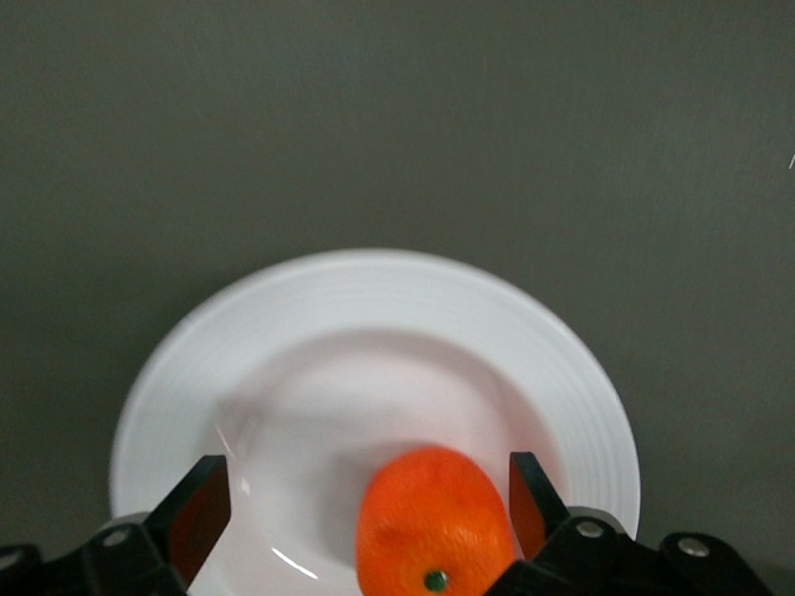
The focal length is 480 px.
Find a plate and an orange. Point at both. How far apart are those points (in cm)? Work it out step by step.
Plate: pixel (332, 363), depth ≈ 21.2 cm
Orange: pixel (435, 534), depth ≈ 18.4 cm
Gap in the image plane ≈ 7.6 cm
Depth gap = 21.2 - 18.4 = 2.8 cm
Total distance = sqrt(gap in the image plane^2 + depth gap^2) = sqrt(7.6^2 + 2.8^2) = 8.1 cm
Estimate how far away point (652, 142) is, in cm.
20.6
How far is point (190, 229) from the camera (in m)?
0.217
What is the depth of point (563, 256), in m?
0.215
